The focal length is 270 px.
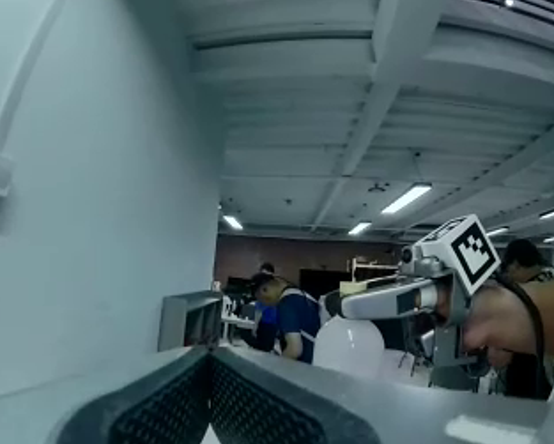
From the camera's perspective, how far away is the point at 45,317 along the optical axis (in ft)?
1.680

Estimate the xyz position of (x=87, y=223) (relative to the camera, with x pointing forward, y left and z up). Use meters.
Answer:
(0.691, 0.578, -0.005)

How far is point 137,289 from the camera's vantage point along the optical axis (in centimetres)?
101.3

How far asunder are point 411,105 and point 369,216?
2955 millimetres

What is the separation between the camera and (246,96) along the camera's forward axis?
2115 mm

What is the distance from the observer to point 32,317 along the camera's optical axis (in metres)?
0.470

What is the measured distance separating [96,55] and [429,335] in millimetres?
1061

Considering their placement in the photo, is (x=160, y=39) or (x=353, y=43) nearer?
(x=160, y=39)

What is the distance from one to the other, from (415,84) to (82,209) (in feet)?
6.274

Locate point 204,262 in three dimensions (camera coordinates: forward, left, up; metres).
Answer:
(2.018, 0.554, -0.321)

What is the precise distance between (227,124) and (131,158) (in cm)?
174.1

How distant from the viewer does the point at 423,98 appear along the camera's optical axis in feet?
6.818

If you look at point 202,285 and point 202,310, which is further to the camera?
point 202,285

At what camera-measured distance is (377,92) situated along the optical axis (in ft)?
6.117

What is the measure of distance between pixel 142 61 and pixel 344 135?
7.036 ft

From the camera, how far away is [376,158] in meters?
3.193

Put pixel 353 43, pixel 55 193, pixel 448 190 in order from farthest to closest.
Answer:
pixel 448 190, pixel 353 43, pixel 55 193

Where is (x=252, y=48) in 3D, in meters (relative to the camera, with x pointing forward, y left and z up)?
(1.564, 0.112, 1.115)

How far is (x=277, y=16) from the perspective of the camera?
4.488ft

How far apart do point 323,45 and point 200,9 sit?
0.768 m

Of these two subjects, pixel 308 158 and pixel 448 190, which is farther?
pixel 448 190

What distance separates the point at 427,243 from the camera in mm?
312

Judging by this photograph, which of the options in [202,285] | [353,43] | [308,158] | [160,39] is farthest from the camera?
[308,158]
